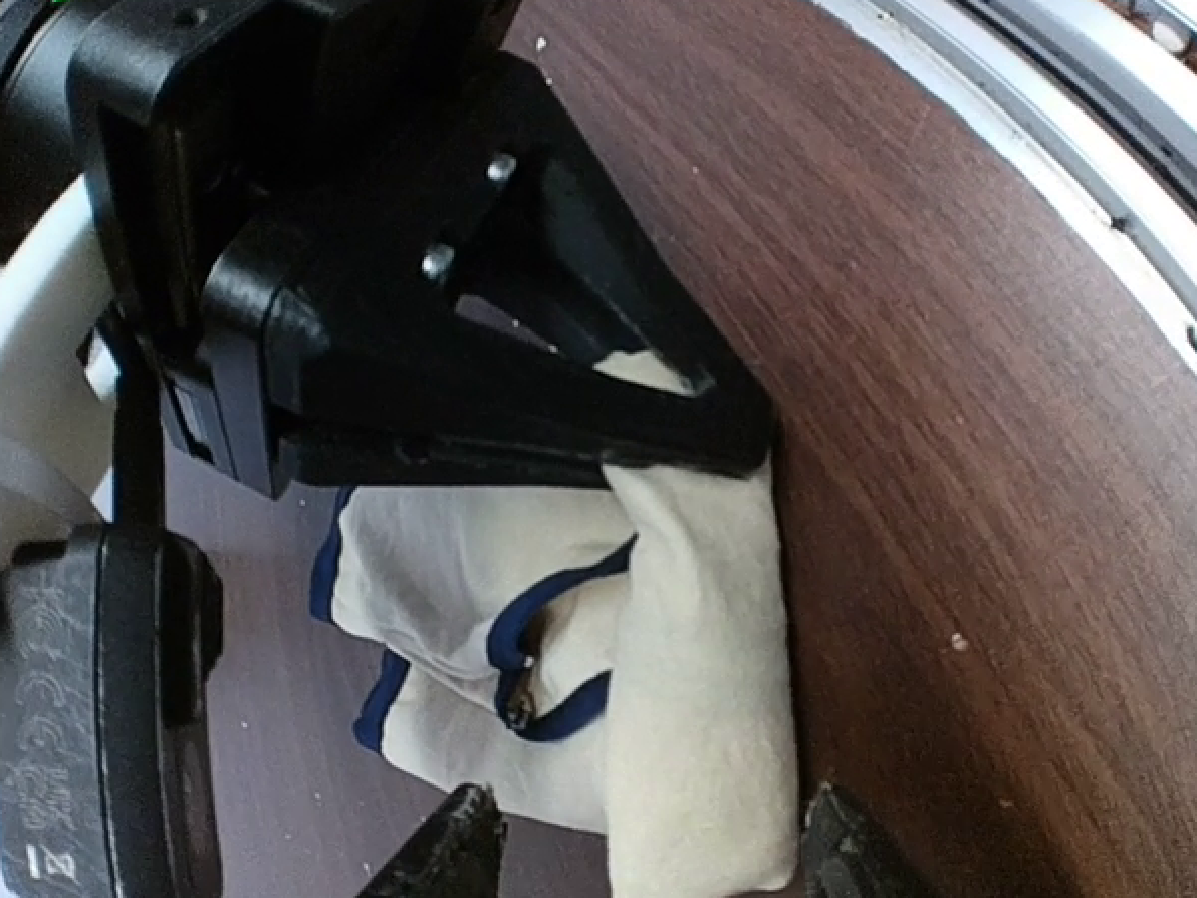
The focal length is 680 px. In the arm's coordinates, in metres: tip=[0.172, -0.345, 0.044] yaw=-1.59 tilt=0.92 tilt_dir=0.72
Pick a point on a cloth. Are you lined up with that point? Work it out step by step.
Cloth: pixel (587, 661)
Where the gripper would land if lowered straight down: (650, 823)
Offset right in the image ~ -0.040 m
Offset up in the image ~ 0.022 m
Image right, in the arm's axes = (cos(yaw), sin(yaw)) = (cos(-1.59), sin(-1.59)) = (-0.019, -1.000)
Image up, in the arm's axes = (-sin(yaw), cos(yaw)) = (1.000, -0.019)
Move = offset right * image right + offset up * image up = -0.040 * (-0.019, -1.000) + 0.022 * (1.000, -0.019) = (0.023, 0.040) m
New position = tip + move = (0.172, -0.345) + (0.023, 0.040) = (0.195, -0.305) m
Length of the move = sqrt(0.023**2 + 0.040**2) = 0.046 m
Lined up (within 0.02 m)? 0.046 >= 0.02, so no
